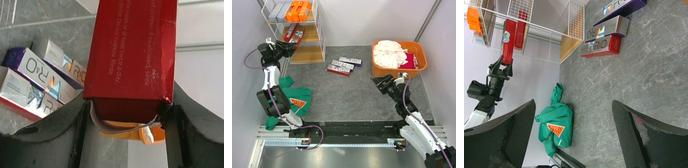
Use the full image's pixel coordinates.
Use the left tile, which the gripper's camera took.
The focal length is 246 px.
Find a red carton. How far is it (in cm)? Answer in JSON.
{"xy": [135, 6], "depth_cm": 11.7}
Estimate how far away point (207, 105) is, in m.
1.02
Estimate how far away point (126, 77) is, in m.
0.10
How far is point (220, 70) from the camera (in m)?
1.04
